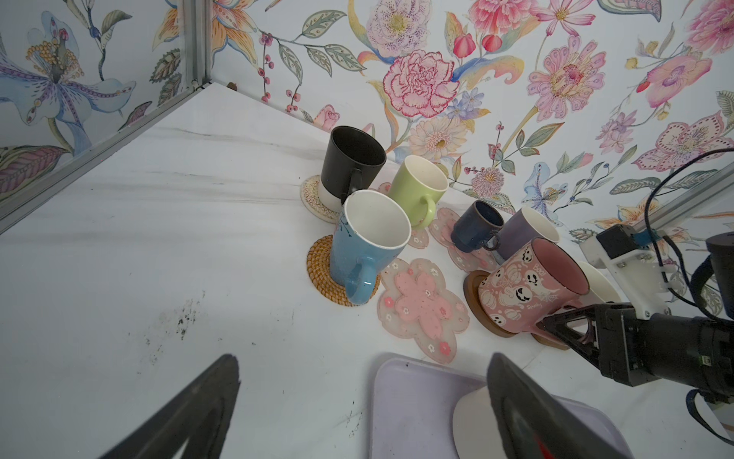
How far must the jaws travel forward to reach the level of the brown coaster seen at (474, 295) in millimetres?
265 mm
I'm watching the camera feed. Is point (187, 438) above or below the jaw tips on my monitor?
Below
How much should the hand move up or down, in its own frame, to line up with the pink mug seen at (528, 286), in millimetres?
140 mm down
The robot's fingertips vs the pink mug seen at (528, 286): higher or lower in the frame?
Lower
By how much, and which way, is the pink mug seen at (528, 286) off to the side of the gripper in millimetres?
226 mm to the right
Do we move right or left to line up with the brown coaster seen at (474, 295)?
Right
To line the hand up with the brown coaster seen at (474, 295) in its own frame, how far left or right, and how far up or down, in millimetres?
187 mm to the right / 202 mm down
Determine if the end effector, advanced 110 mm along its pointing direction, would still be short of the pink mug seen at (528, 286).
Yes
